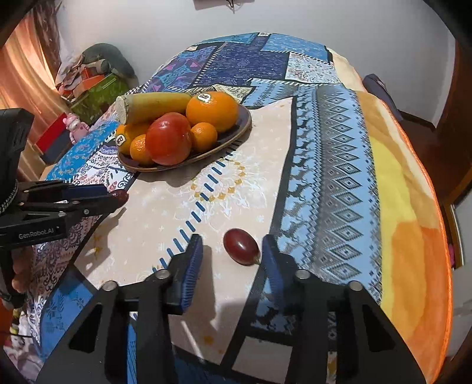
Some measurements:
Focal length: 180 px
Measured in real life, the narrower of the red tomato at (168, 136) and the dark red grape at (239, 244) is the dark red grape.
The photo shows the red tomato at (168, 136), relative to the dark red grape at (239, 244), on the left.
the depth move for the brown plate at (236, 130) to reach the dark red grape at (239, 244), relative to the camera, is closer
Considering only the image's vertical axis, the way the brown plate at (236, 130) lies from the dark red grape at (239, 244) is up.
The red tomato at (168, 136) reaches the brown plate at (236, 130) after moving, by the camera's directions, 6 centimetres to the right, 3 centimetres up and 6 centimetres forward.
